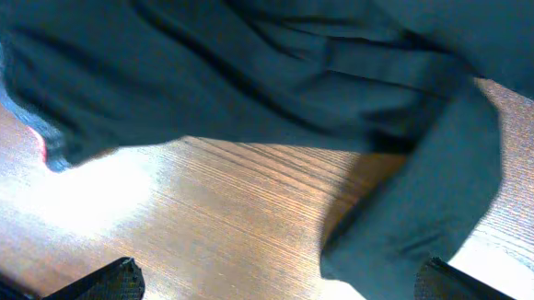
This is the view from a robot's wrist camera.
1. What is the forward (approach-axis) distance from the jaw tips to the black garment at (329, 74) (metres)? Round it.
0.20 m along the approach axis.
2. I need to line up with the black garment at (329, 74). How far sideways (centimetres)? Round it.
Just about 4 cm right.
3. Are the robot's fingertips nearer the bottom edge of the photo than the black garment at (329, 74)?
Yes.
